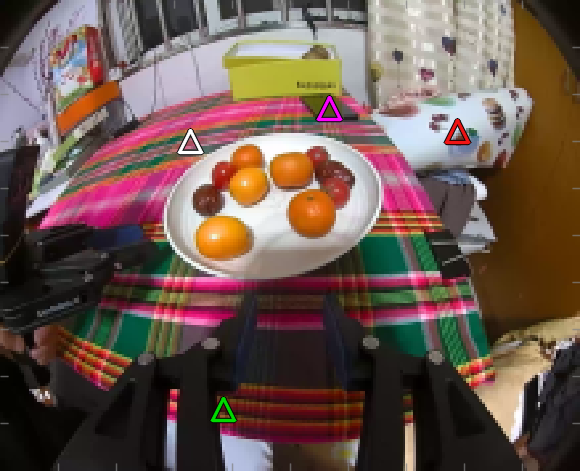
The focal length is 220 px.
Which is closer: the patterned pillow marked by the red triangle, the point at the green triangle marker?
The point at the green triangle marker.
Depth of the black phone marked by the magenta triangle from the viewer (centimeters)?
34.5 cm.
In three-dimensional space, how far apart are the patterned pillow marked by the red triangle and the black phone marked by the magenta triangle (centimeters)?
29.3 cm.
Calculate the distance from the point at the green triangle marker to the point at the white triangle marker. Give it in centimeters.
38.5 cm.
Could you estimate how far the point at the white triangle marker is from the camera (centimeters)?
33.3 cm.
